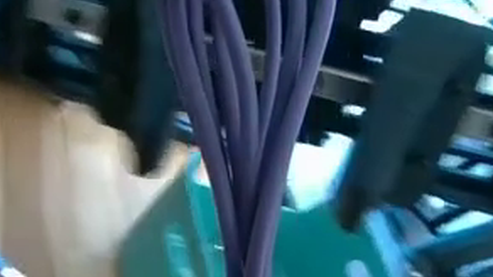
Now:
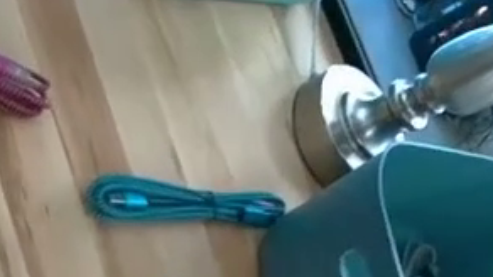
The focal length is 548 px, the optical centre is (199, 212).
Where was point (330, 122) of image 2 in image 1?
out of view
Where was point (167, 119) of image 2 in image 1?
out of view
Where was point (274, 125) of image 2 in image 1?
out of view
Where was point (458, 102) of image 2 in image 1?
out of view
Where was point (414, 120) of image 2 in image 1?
out of view
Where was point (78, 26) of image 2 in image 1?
out of view
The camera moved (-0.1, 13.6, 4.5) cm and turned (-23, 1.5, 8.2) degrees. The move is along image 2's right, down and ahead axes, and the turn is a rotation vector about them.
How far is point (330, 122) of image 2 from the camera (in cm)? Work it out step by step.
In image 1: out of view, so can't triangulate
Depth: about 46.8 cm
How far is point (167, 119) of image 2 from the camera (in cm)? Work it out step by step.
In image 1: out of view, so can't triangulate
Depth: about 39.3 cm
